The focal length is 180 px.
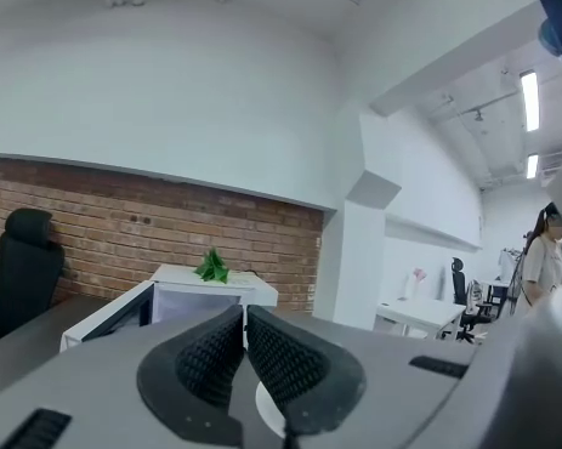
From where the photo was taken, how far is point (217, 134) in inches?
32.39

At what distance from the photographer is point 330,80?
4.229ft

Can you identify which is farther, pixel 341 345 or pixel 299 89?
pixel 299 89

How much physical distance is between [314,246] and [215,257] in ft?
2.456

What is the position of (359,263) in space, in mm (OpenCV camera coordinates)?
(499, 246, 1135)

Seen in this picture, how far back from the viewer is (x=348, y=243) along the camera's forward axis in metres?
1.101

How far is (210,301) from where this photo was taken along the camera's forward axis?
0.773m

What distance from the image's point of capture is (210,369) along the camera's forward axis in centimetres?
6.9

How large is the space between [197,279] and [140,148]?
652 mm

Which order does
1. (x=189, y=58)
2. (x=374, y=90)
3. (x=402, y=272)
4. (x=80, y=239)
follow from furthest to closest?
(x=402, y=272), (x=374, y=90), (x=189, y=58), (x=80, y=239)

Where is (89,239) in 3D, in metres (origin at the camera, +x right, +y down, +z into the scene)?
(-0.927, 0.085, 0.599)

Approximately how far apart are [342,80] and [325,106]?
1.427ft

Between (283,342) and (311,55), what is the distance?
1.906 m

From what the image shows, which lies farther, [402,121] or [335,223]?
[402,121]

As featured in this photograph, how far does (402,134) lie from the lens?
5.732ft

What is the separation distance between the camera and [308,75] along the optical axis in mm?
1176

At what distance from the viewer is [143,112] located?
646mm

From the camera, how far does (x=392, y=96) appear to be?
3.379 ft

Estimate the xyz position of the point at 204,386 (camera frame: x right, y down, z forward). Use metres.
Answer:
(-0.031, 0.075, 0.063)

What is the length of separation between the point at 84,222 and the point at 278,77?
146.5cm

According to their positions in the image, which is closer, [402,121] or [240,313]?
[240,313]

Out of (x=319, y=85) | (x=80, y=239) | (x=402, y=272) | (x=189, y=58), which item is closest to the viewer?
(x=80, y=239)

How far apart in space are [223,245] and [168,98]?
842 mm
